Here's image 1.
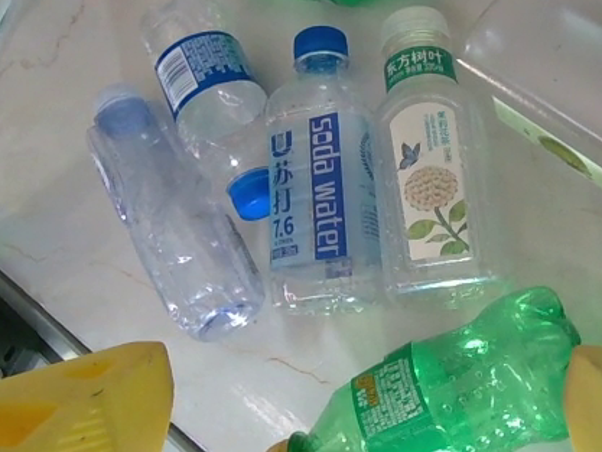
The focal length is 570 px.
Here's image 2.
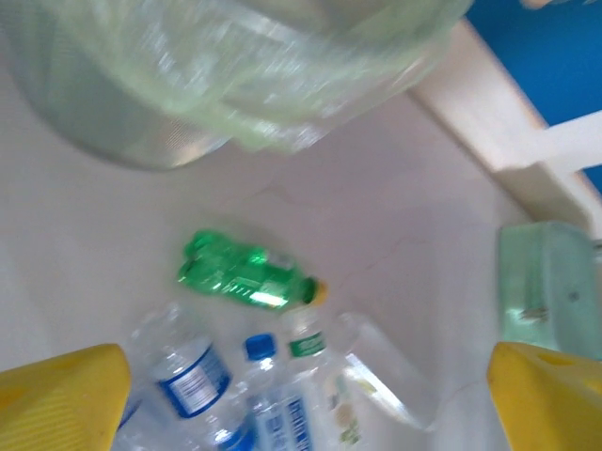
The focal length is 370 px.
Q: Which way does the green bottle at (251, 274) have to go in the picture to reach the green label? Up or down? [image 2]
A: Down
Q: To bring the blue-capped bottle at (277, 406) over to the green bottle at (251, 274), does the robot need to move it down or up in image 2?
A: Up
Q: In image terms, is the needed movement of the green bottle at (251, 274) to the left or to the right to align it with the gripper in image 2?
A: Right
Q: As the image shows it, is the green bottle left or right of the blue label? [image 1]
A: Right
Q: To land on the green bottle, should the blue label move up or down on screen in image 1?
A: Down
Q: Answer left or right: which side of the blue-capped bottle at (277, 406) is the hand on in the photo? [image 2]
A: Right
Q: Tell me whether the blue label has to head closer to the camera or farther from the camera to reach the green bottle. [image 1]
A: Closer
